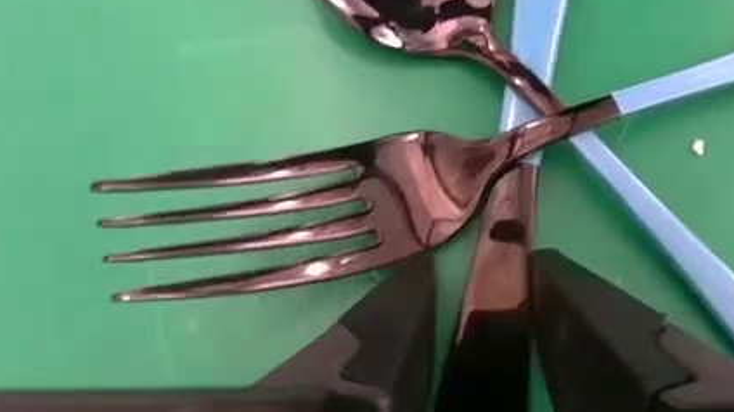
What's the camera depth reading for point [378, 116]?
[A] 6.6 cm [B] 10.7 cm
[B]
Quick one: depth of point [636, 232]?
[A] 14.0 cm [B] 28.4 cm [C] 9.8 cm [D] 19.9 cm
[C]
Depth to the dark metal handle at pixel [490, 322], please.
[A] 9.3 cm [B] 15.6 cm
[A]
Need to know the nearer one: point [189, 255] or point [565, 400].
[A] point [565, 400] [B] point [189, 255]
[A]
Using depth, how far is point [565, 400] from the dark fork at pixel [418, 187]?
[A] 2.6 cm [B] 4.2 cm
[B]
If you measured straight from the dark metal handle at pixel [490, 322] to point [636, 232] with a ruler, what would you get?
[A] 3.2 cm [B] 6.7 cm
[A]
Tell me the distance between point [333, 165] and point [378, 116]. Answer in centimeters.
1.4 cm.
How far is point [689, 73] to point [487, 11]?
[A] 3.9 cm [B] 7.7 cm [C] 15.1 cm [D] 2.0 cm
[A]
